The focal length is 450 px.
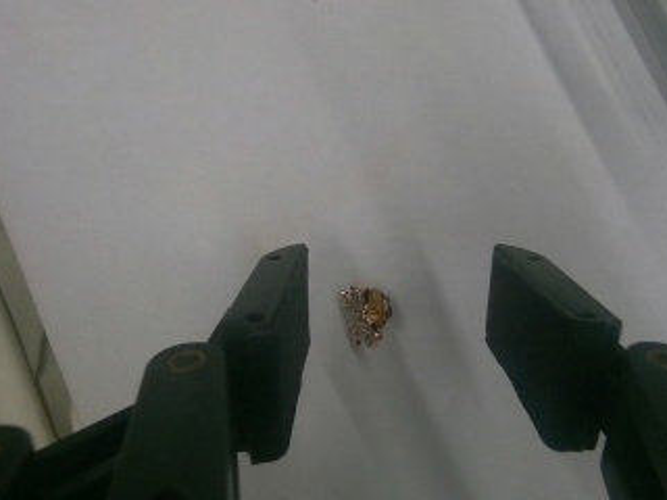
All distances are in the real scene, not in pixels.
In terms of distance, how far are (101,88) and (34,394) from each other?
116 mm

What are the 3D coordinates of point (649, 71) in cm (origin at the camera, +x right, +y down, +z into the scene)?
(9.4, -5.3, 13.0)

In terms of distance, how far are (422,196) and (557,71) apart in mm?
56

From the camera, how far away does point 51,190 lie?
12.9cm

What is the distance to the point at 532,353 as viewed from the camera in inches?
3.10

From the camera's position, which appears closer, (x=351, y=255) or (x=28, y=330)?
(x=351, y=255)

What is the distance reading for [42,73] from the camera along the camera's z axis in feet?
0.433

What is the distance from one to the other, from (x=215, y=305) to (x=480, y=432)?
0.262ft

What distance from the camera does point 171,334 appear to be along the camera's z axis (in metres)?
0.125

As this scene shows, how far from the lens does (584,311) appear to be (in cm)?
6.9

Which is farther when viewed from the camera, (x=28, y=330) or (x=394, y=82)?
(x=28, y=330)

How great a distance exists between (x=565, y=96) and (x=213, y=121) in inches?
4.05

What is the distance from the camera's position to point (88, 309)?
125mm

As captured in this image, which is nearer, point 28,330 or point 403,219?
point 403,219

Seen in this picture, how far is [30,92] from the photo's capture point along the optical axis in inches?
5.18

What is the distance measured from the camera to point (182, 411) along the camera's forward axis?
0.057 meters

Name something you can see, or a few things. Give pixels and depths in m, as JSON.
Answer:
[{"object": "small amber-and-silver trinket", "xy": [369, 313], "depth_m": 0.124}]

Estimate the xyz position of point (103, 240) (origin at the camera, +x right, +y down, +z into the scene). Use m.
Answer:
(-0.063, -0.003, 0.127)
